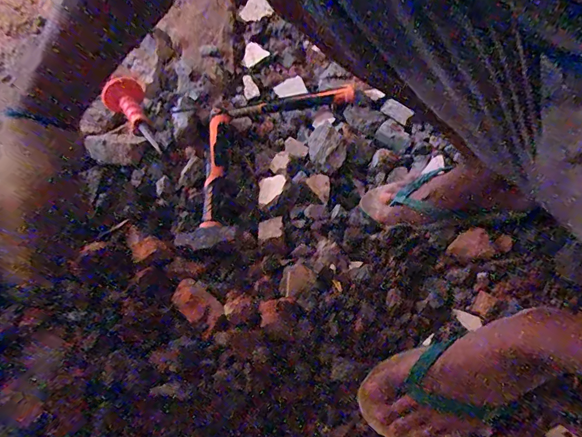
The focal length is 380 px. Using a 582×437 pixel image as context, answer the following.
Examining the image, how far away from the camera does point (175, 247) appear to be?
1.952 ft

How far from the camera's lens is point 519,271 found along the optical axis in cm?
50.1

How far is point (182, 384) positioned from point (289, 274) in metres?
0.21

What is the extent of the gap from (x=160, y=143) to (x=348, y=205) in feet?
1.19

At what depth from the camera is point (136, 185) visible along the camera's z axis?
683mm

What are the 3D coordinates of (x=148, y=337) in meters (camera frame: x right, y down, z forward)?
(-0.197, 0.166, 0.525)

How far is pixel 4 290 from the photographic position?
0.53 m

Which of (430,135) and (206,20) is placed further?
(206,20)

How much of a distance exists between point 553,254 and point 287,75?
61.3cm

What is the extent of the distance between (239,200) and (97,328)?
0.28 metres

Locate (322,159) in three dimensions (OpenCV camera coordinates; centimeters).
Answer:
(5.8, -10.3, 68.7)

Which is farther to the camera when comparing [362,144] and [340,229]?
[362,144]

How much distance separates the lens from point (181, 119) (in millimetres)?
718

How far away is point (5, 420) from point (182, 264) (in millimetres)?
278

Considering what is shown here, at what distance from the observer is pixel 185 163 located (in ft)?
2.29

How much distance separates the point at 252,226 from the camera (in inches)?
24.58

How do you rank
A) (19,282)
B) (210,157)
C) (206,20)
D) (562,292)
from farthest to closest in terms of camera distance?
(206,20), (210,157), (19,282), (562,292)

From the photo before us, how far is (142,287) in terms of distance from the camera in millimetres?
560

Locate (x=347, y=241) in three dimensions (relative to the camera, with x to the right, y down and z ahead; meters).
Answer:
(0.092, 0.038, 0.604)

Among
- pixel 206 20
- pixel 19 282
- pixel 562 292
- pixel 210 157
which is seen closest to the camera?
pixel 562 292

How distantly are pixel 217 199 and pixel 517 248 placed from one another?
0.46 meters

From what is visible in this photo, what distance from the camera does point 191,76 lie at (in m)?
0.82

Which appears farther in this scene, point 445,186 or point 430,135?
point 430,135
